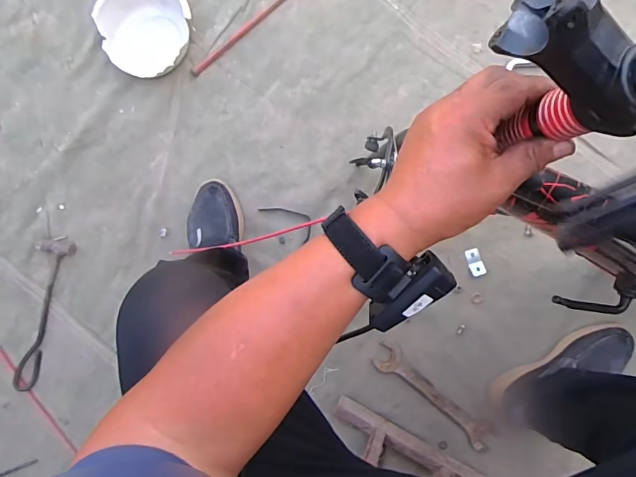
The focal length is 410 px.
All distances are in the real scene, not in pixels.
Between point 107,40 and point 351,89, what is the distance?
455 millimetres

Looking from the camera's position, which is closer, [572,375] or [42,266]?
[572,375]

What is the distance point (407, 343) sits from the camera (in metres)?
0.769

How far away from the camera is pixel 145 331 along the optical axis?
367 mm

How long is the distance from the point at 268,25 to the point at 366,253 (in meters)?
0.710

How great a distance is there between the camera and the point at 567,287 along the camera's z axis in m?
0.740

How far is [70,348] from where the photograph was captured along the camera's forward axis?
2.770 ft

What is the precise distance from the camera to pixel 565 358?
698 millimetres

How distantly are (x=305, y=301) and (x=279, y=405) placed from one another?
74 millimetres

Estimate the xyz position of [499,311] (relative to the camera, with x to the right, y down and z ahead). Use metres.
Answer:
(0.347, 0.139, 0.762)

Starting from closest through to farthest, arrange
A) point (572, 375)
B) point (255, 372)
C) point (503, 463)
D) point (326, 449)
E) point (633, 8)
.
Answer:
point (255, 372)
point (326, 449)
point (572, 375)
point (503, 463)
point (633, 8)

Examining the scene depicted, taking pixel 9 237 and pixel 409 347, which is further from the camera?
pixel 9 237

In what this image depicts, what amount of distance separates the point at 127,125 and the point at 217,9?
0.288 meters

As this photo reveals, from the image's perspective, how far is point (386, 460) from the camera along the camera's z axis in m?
0.768

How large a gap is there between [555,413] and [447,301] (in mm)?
250

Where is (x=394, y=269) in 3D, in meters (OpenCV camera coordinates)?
(0.052, 0.022, 0.274)

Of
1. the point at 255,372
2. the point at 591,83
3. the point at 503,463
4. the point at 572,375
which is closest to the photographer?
the point at 591,83

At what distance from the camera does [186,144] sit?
2.707ft

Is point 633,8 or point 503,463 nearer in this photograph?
point 503,463

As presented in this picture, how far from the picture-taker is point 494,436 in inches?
29.43

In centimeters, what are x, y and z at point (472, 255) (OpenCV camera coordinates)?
(30.0, 3.4, 78.3)

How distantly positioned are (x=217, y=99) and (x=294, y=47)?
18.1 cm

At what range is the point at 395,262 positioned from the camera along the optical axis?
10.74 inches
